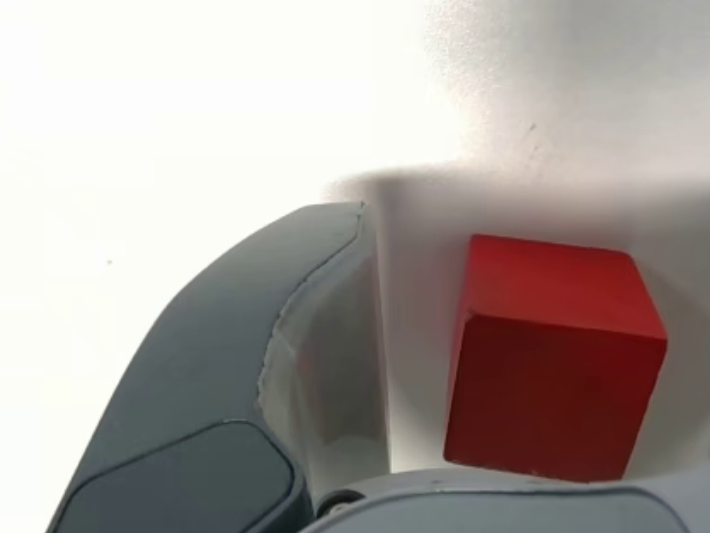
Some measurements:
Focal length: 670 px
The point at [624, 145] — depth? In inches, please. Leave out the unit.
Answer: 5.9
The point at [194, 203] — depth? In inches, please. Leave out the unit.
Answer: 6.9
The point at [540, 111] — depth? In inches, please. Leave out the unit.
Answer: 5.9
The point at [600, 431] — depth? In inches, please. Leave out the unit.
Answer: 5.5
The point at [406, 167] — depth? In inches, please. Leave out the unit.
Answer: 6.3
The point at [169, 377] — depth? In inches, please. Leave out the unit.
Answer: 3.3
